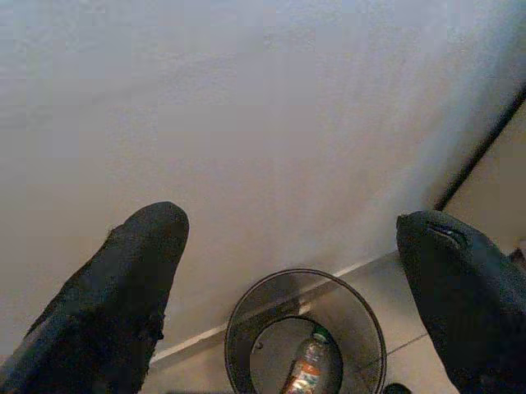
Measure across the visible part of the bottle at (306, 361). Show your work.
True size ≈ 6.2 cm
Edges: (295, 357), (323, 368)
Size in pixels = √((323 - 295)² + (368 - 357)²) = 30 px
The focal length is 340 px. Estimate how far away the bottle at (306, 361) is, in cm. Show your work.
Depth = focal length × true size / size in pixels = 340 × 6.2 / 30 = 70.3 cm
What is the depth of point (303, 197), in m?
0.440
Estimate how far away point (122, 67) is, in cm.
20.6
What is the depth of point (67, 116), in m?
0.214
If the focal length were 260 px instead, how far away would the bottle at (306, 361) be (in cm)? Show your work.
Depth = focal length × true size / size in pixels = 260 × 6.2 / 30 = 53.7 cm
